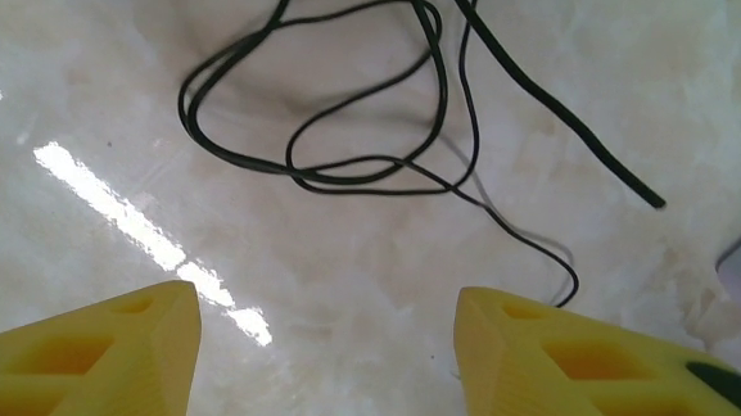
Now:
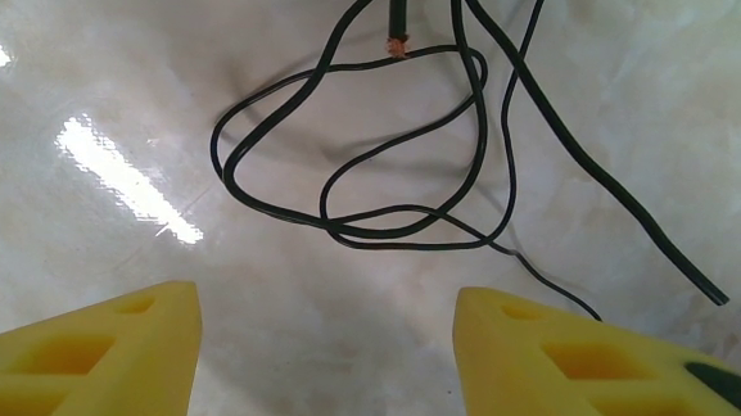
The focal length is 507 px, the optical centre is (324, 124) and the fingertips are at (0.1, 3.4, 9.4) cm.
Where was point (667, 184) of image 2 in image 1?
[627, 136]
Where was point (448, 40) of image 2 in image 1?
out of view
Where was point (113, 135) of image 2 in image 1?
[84, 97]
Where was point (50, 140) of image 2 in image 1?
[22, 104]
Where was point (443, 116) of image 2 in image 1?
[403, 71]
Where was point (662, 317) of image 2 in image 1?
[636, 272]
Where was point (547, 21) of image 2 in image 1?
out of view
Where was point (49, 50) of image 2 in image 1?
[18, 13]
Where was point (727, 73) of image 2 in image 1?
[676, 26]
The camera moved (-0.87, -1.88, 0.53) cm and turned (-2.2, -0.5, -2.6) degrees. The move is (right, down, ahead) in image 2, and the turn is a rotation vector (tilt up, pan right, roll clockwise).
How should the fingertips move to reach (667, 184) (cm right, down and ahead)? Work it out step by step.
Match in image 1: (627, 136)
Lens distortion: small
Without the rotation = (627, 136) rotated by (2.2, 0.5, 2.6) degrees = (632, 130)
Parallax in y = 130 - 184 = -54 px
Pixels from centre = 130 - 124 = 6 px
Depth = (focal length * move down - pixels from centre * move ahead) / parallax = (507 * (-1.88) - 6 * 0.53) / (-54) = (-953.16 - 3.18) / (-54) = -956.34 / (-54) = 17.7 cm
Right of the camera = (x - centre x) * depth / focal length = (667 - 324) * 17.7 / 507 = 12.0 cm
Down from the camera = (y - centre y) * depth / focal length = (184 - 124) * 17.7 / 507 = 2.1 cm
Offset = (right, down, depth) - fingertips = (12.0, 2.1, 17.7) - (0.1, 3.4, 9.4) = (11.9, -1.3, 8.3) cm
Between the fingers? no
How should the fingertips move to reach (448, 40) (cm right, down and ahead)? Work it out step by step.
Match in image 1: out of view, so can't triangulate
Depth by eye ≈ 14.3 cm
Right of the camera = (x - centre x) * depth / focal length = (448 - 324) * 14.3 / 507 = 3.5 cm
Down from the camera = (y - centre y) * depth / focal length = (40 - 124) * 14.3 / 507 = -2.4 cm
Offset = (right, down, depth) - fingertips = (3.5, -2.4, 14.3) - (0.1, 3.4, 9.4) = (3.4, -5.8, 4.9) cm
Between the fingers? no
